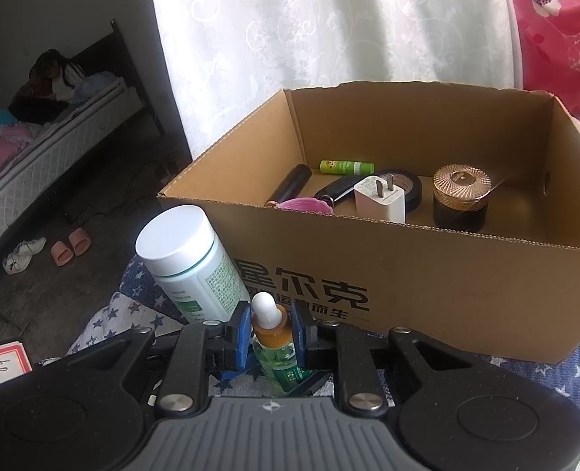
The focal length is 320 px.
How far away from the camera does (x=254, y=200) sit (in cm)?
32.6

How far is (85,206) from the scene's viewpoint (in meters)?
1.63

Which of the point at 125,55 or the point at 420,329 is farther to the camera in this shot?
the point at 125,55

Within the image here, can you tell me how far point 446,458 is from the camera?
40 millimetres

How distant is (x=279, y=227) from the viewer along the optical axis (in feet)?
0.59

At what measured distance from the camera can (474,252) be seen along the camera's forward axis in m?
0.13

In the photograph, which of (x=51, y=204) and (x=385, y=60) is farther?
(x=51, y=204)

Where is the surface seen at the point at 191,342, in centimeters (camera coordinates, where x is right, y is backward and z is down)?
(-2.6, -7.9, 2.8)

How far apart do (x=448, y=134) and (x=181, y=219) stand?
0.27m

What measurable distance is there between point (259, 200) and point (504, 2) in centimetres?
103.2

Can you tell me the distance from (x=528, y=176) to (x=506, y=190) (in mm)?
31

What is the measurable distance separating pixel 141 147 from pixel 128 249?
111.1 centimetres

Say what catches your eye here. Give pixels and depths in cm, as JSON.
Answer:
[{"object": "gold-lidded jar", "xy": [461, 200], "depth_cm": 24.1}, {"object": "charger", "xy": [380, 200], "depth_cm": 25.3}, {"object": "cardboard box", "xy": [448, 282], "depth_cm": 15.1}]

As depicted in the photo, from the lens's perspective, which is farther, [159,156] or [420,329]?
[159,156]

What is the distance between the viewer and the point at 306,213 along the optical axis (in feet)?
0.53

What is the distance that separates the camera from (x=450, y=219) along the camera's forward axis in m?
0.26

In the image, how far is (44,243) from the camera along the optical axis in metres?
1.44

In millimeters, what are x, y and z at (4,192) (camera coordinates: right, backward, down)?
(-1428, -1150, -215)
